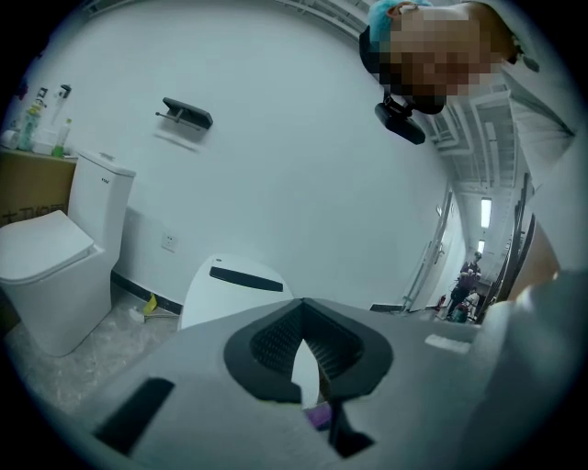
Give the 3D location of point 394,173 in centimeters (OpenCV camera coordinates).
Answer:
(79.1, -48.6, 94.4)

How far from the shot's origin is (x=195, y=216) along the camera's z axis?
23.34 inches

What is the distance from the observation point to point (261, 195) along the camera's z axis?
67.6 cm

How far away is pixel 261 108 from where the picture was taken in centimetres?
57.8

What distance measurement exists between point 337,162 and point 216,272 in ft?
2.755

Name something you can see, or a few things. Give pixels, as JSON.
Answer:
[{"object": "cloth", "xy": [319, 417]}]

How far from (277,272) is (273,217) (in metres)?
0.319

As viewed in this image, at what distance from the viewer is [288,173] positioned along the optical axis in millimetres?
694

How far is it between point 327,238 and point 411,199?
38.71 inches

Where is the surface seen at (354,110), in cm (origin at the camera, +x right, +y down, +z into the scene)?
(39.3, -84.5, 73.4)

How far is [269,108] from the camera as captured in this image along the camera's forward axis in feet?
1.940

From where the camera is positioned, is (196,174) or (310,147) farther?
(310,147)

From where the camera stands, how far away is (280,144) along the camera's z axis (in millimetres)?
651

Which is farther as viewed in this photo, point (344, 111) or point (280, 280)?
point (344, 111)

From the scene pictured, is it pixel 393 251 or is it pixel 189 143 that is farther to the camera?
pixel 393 251

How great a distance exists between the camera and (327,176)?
2.509ft

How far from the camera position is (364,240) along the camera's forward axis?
94.7 centimetres

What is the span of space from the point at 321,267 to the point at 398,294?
1196mm
